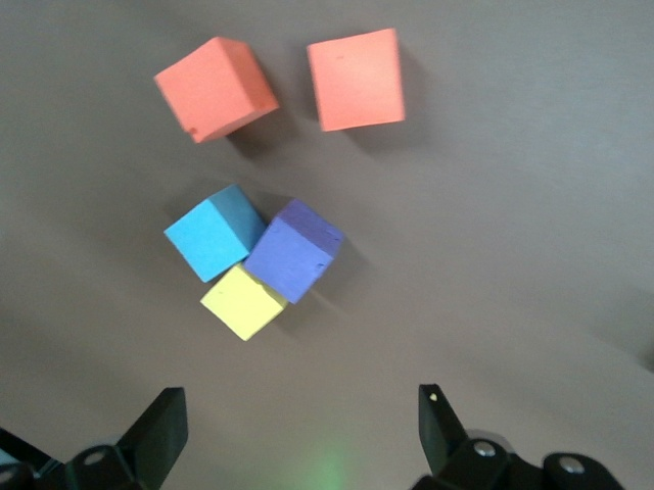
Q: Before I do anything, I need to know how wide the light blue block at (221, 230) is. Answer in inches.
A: That'd be about 3.1 in.
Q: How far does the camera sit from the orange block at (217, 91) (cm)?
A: Roughly 30.5 cm from the viewpoint.
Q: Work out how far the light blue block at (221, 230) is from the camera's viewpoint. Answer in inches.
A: That's 13.7 in.
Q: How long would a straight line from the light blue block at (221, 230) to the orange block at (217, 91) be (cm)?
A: Approximately 11.5 cm.
